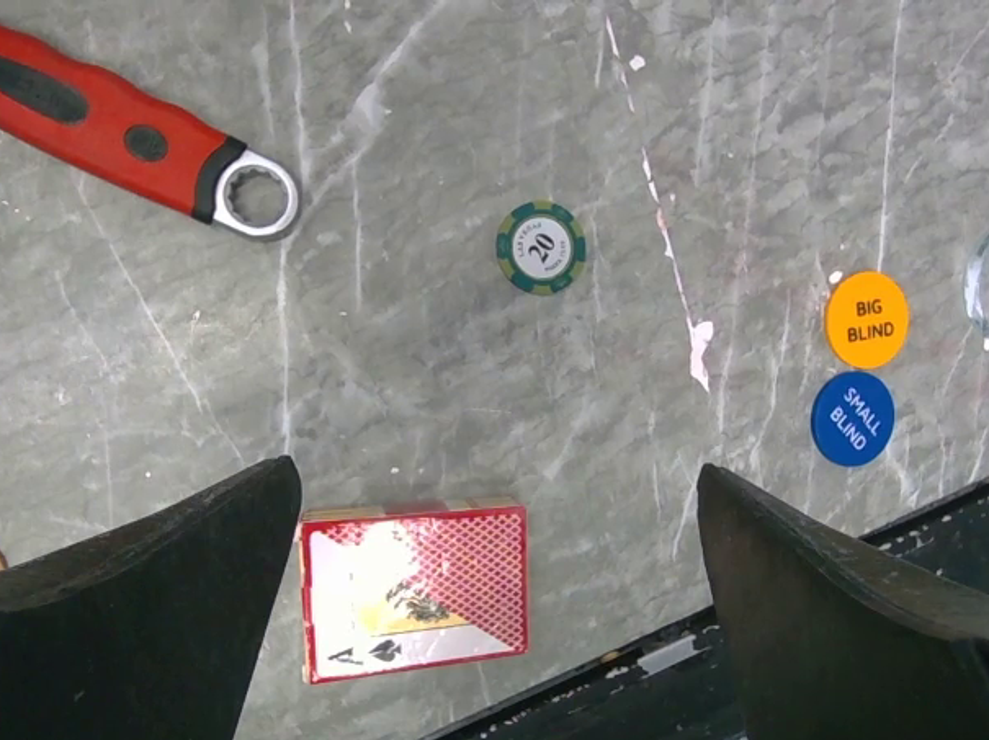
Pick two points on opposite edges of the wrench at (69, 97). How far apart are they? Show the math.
Actual size ≈ 3.4 cm
Edges: (44, 151), (85, 64)
Size in the image = √((85 - 44)² + (151 - 64)²) = 96 px
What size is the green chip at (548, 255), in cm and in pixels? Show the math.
Actual size ≈ 4.0 cm
Edges: (508, 215), (573, 279)
Size in the image = √((573 - 508)² + (279 - 215)²) = 91 px
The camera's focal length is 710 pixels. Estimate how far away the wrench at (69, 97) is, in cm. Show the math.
Depth = focal length · actual size / size in the image = 710 · 3.4 / 96 = 25.1 cm
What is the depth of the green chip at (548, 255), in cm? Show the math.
Depth = focal length · actual size / size in the image = 710 · 4.0 / 91 = 31.2 cm
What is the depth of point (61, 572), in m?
0.085
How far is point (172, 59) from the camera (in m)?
0.263
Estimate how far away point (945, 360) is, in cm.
37.3
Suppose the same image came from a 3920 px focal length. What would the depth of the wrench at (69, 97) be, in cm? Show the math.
Depth = focal length · actual size / size in the image = 3920 · 3.4 / 96 = 138.8 cm
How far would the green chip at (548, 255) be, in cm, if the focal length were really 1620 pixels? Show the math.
Depth = focal length · actual size / size in the image = 1620 · 4.0 / 91 = 71.2 cm
